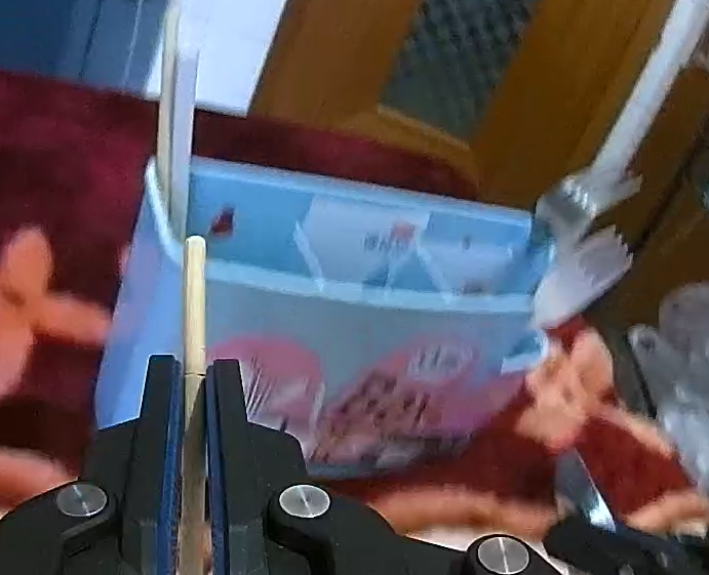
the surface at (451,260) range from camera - 29.8 cm
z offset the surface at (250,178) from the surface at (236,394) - 11.7 cm
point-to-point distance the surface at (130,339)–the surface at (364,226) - 10.6 cm
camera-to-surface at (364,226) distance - 26.3 cm
